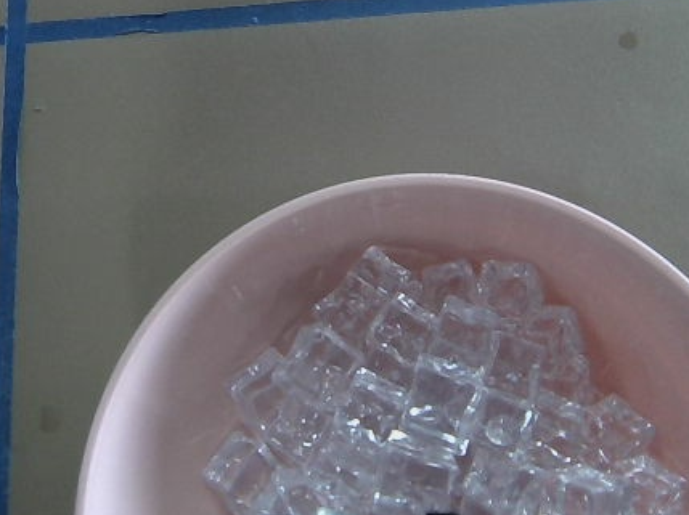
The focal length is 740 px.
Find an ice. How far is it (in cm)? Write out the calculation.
Pixel: (400, 329)
Endpoints: (377, 315), (426, 342)
Size in pixels = √((426 − 377)² + (342 − 315)²) = 56 px
True size ≈ 2.0 cm
Depth = focal length × true size / size in pixels = 740 × 2.0 / 56 = 26.4 cm
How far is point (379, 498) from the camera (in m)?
0.250
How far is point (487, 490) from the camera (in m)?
0.248
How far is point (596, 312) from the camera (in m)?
0.249
